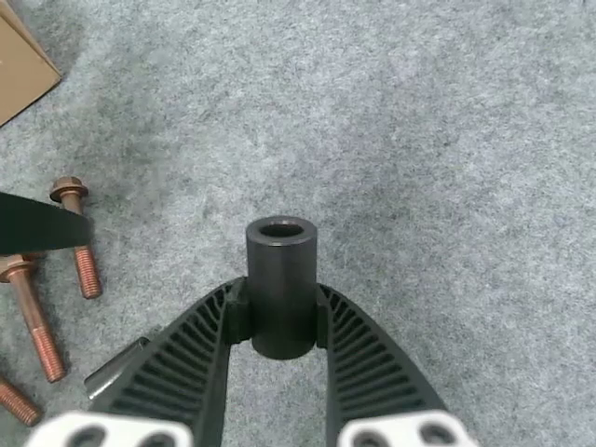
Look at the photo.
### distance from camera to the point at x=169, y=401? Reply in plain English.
The depth is 82 mm.

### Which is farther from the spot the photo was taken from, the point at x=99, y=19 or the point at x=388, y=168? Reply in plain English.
the point at x=99, y=19

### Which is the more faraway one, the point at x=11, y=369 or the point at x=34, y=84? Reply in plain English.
That's the point at x=34, y=84.

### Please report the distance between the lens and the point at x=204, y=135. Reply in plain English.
Roughly 269 mm from the viewpoint.

